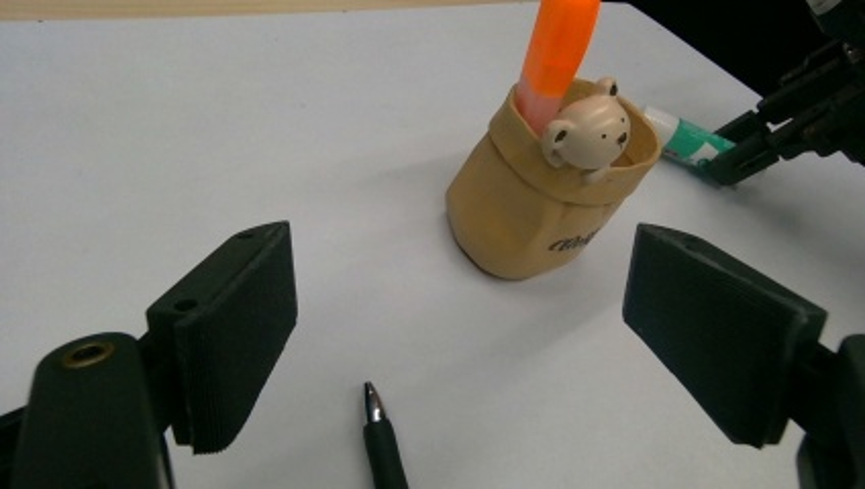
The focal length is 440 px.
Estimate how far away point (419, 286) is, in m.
0.214
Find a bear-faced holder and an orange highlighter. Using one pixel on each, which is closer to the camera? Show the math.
Bear-faced holder: at (529, 210), depth ~ 19.3 cm
Orange highlighter: at (564, 31), depth ~ 15.5 cm
Depths: 15.5 < 19.3
Closer to the camera: orange highlighter
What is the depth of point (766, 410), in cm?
7.1
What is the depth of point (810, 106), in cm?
30.5
